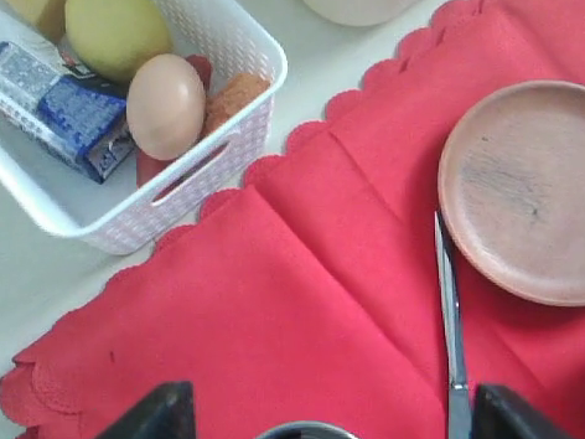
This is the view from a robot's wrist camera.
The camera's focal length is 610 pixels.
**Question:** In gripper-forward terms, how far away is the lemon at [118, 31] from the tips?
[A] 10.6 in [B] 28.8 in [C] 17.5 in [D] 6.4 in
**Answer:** A

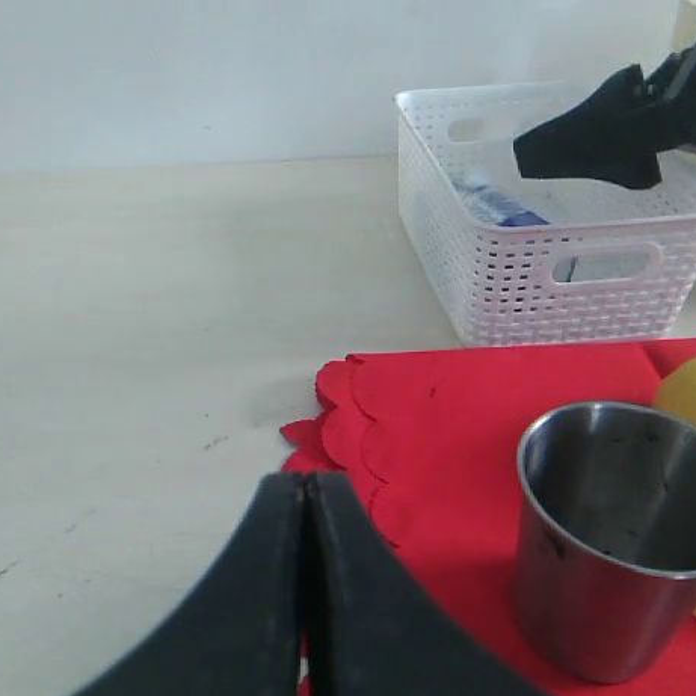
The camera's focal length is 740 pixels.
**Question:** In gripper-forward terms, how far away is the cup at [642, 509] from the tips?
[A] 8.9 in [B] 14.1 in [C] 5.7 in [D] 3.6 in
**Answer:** C

